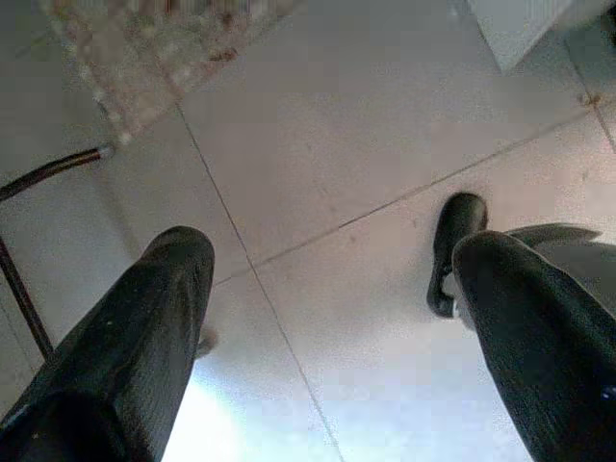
how much deeper in the frame is point (212,363) than point (437,259)
(in inches) No need to be exact. 4 inches
distance camera the pale tiled floor near (319,183)
(in inches) No need to be exact. 25 inches
Along the viewing direction, how far away is point (212,23), in inches? No need to be exact. 25 inches
What is the depth value of point (203,405), in inches? No need to be exact. 28 inches
What's the camera depth reading for point (115,115), in inches? No need to be exact. 26 inches
